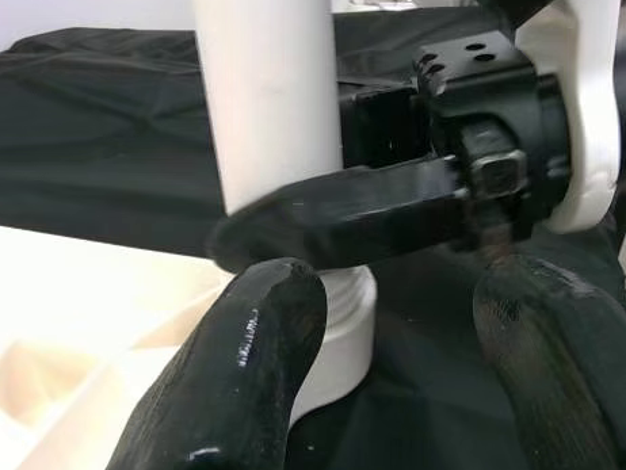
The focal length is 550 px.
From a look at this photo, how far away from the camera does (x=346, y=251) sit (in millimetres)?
141

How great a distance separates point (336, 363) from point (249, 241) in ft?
0.192

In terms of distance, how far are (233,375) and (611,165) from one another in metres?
0.122

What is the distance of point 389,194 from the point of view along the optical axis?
0.136 m

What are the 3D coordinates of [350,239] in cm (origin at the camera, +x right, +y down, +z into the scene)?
(1.0, 0.1, 13.8)

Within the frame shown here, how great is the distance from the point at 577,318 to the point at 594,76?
93mm

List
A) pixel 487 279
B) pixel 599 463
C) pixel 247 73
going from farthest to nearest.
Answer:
pixel 247 73 → pixel 487 279 → pixel 599 463

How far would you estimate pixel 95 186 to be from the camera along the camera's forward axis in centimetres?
33.9

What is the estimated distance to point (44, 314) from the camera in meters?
0.208

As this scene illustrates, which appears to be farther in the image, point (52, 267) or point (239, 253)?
point (52, 267)

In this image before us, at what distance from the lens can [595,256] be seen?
25.4cm

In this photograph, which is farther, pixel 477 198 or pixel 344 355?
pixel 344 355

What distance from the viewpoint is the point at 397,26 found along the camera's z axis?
0.570 m

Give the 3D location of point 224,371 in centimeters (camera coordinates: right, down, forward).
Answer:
(-1.0, 1.6, 6.4)

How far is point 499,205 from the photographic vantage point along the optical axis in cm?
14.2

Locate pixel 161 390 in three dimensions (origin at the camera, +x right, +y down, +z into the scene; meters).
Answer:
(-0.018, 0.018, 0.066)

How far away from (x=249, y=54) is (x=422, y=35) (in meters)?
0.464

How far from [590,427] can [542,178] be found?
0.321ft

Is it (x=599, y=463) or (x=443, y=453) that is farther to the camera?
(x=443, y=453)

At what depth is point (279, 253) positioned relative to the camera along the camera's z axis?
14.9 centimetres

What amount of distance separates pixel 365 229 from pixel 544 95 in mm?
60

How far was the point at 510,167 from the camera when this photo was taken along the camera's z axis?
133 millimetres

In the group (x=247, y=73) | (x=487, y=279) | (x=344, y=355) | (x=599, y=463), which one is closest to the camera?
(x=599, y=463)
